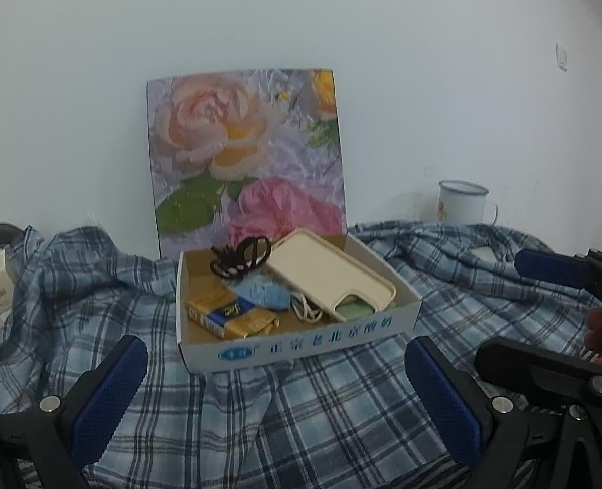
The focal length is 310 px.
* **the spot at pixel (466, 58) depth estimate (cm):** 53.9
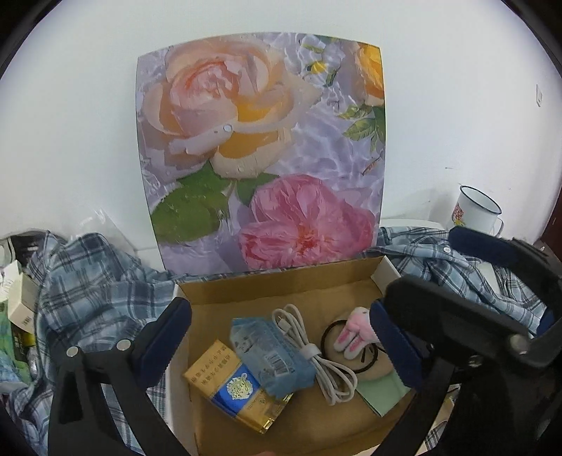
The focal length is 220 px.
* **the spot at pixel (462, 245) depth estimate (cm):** 11.3
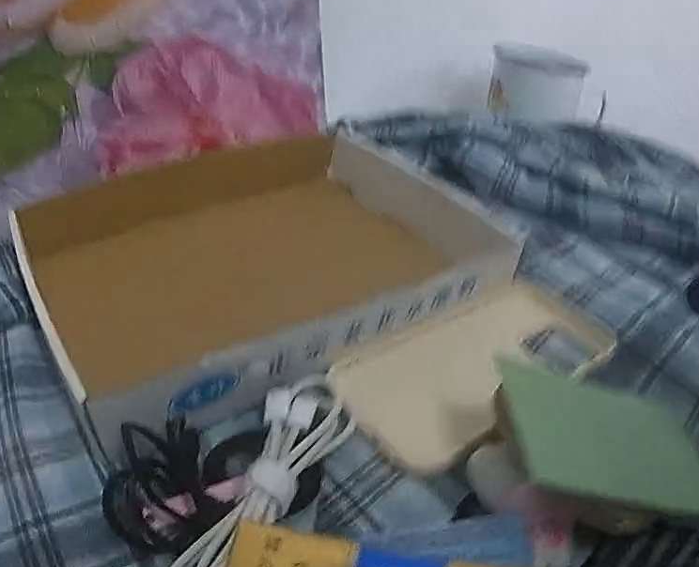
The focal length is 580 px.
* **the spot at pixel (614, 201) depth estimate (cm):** 42.4
